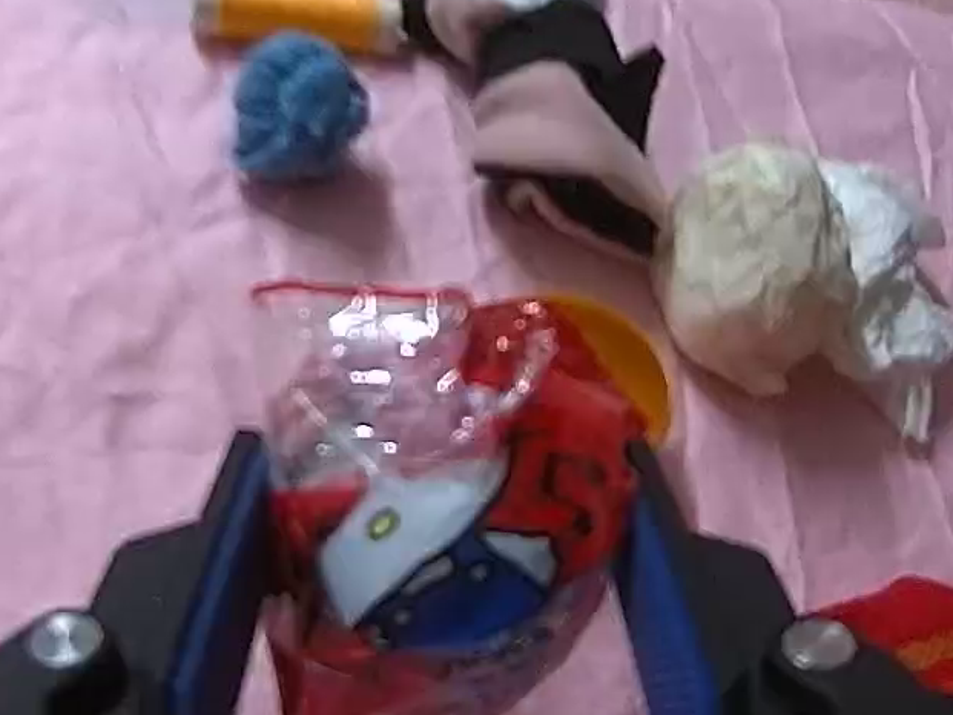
For the blue yarn ball, the width is 3.0 centimetres.
Looking at the blue yarn ball and the red snack wrapper at (455, 482), the camera sits closer to the red snack wrapper.
